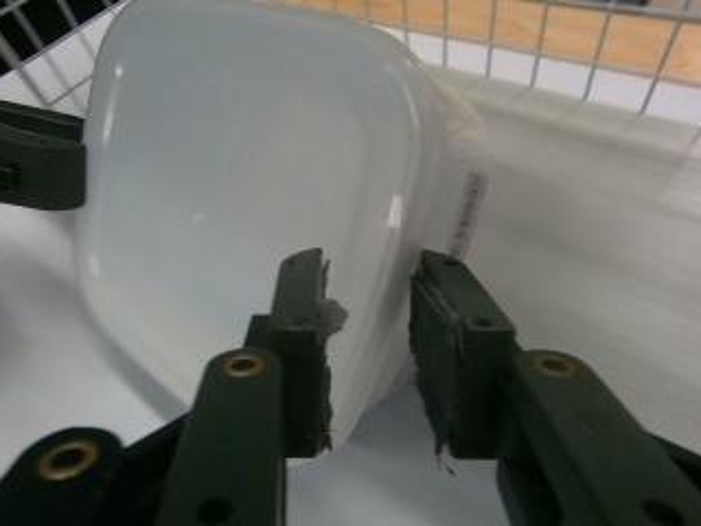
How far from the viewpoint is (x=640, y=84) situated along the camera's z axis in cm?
25.5

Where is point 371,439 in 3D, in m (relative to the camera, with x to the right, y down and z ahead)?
(0.007, 0.062, 0.167)

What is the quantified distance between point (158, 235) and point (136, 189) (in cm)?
1.8

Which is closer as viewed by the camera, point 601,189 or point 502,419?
point 502,419

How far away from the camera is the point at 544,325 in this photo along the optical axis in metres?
0.166

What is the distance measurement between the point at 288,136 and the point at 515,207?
11.7 cm

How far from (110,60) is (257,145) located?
0.076 metres

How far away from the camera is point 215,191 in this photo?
0.139 meters

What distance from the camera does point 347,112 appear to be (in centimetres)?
10.1

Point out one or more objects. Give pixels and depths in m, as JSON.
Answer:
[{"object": "tub", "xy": [239, 165], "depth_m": 0.130}]

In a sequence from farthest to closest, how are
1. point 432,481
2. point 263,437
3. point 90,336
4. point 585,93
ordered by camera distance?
point 585,93 → point 90,336 → point 432,481 → point 263,437

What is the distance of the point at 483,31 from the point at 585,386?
1.120 ft

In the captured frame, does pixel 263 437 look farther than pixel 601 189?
No

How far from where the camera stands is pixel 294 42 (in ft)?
0.353

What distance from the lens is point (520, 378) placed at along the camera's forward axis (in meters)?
0.065

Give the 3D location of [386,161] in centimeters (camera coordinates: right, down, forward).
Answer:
(0.7, -2.0, 9.5)

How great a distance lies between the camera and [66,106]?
1.096 ft

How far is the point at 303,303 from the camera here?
0.251 ft
